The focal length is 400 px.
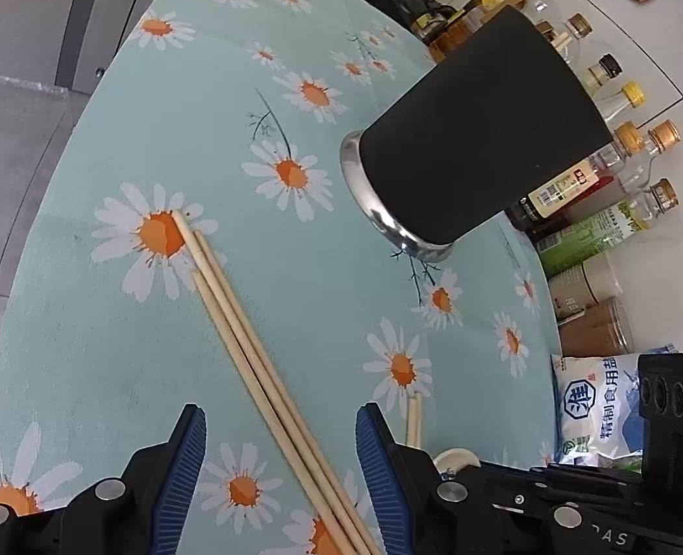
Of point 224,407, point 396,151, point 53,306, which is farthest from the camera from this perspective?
point 396,151

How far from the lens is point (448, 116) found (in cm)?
22.1

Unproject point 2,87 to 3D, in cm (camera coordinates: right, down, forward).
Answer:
(-115.3, -73.1, 93.5)

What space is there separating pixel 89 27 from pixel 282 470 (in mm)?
1351

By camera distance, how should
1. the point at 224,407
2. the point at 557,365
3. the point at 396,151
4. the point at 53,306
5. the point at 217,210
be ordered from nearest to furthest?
the point at 53,306 < the point at 224,407 < the point at 217,210 < the point at 396,151 < the point at 557,365

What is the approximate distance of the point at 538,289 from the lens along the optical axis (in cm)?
42.4

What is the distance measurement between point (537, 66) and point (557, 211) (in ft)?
0.981

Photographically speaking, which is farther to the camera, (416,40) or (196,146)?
(416,40)

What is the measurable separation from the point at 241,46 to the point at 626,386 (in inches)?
18.27

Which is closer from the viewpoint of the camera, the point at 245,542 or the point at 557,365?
the point at 245,542

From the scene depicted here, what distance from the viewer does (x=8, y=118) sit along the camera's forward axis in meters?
0.921

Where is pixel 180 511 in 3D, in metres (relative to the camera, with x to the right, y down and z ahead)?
(-0.036, 0.054, 0.077)

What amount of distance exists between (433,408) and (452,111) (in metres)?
0.176

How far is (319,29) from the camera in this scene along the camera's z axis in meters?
0.384

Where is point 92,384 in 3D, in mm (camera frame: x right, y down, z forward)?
(-89, 38, 122)

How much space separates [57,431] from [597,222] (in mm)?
512

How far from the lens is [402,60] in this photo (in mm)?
495

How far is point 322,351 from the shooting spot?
0.196 metres

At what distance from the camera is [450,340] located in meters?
0.268

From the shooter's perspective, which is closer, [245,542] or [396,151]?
[245,542]

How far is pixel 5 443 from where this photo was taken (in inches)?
3.60

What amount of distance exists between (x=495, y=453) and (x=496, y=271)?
0.172 m

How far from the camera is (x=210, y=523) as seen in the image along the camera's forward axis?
0.412 ft
